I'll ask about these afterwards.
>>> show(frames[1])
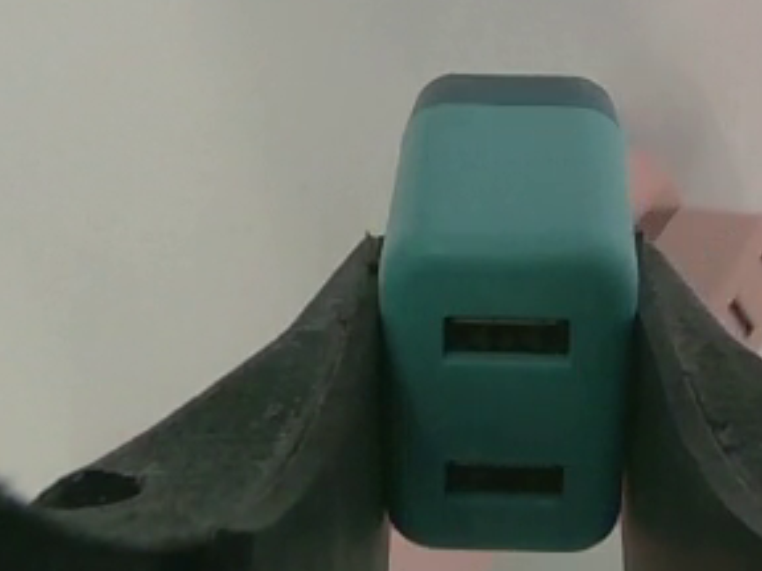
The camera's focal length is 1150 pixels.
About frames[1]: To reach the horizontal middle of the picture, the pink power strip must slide left.
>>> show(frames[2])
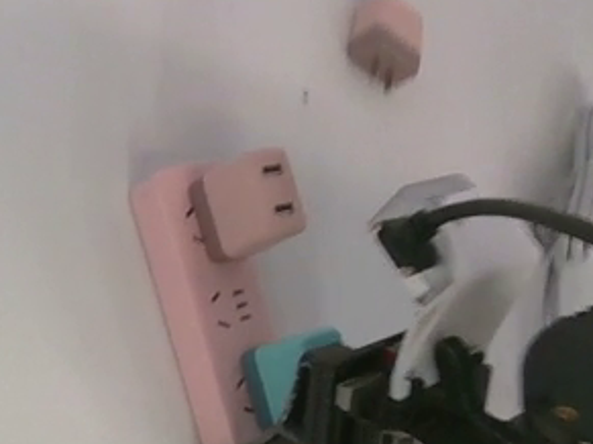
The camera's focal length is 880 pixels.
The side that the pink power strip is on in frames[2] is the left.
